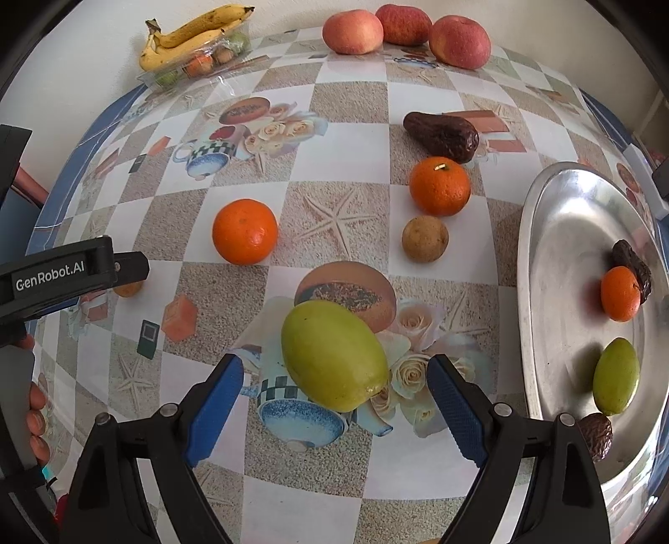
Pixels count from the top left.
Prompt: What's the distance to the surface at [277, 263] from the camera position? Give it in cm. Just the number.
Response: 14.2

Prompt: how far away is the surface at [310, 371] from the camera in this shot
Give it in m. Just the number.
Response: 0.094

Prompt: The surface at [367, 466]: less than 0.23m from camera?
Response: yep

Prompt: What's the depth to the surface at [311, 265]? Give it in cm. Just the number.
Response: 13.9

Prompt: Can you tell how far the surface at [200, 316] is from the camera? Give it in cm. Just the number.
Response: 13.8

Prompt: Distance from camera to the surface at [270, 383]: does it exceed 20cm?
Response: nope

